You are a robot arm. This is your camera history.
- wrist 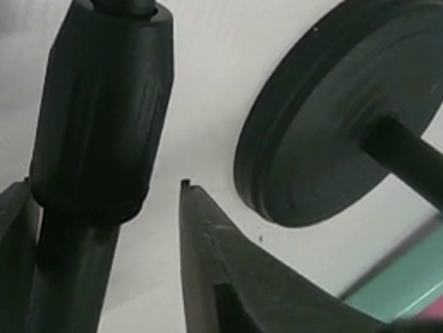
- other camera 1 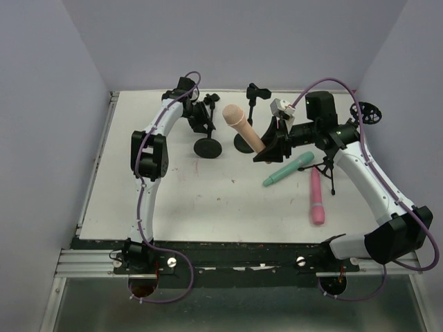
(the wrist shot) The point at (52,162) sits 11.8 cm from the camera.
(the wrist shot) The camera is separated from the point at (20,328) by 12.2 cm.
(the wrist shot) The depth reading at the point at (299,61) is 22.7 cm.
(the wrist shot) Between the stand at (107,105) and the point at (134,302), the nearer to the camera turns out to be the stand at (107,105).
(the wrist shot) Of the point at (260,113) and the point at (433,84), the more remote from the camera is the point at (433,84).
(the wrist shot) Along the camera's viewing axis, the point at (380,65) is 24.3 cm out.
